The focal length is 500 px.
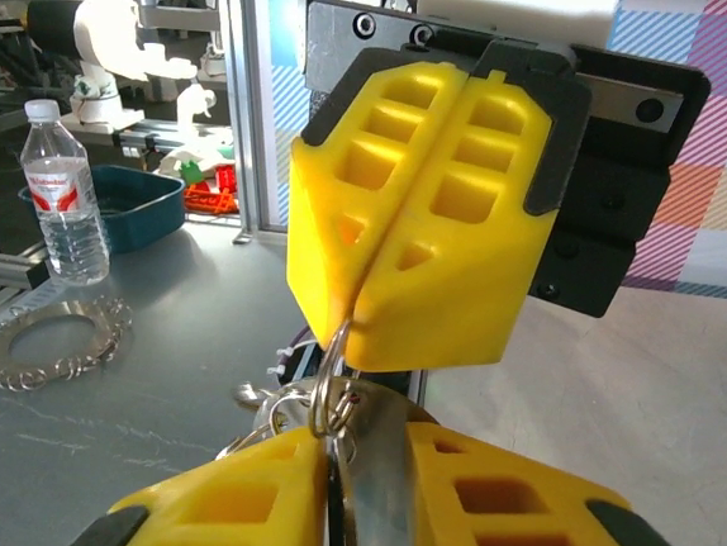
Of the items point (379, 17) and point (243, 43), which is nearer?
point (379, 17)

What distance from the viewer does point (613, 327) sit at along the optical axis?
608 mm

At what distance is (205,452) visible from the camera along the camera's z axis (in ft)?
1.415

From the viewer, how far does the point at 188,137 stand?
113.6 centimetres

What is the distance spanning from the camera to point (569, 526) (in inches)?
2.34

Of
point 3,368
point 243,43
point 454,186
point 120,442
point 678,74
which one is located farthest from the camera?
point 243,43

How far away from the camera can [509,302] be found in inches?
3.30

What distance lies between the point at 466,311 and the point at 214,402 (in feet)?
1.471

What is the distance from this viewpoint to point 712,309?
2.125 feet

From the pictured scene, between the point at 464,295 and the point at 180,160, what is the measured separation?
3.078 ft

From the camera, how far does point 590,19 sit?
17.0 cm

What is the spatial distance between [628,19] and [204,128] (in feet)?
2.990

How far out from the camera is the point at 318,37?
138 millimetres

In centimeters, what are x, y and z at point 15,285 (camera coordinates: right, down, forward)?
(-45.1, 1.6, 63.5)

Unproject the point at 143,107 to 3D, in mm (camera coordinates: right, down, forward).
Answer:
(-569, -430, 1268)

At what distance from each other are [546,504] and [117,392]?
1.656ft

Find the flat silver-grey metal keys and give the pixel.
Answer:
(371, 466)
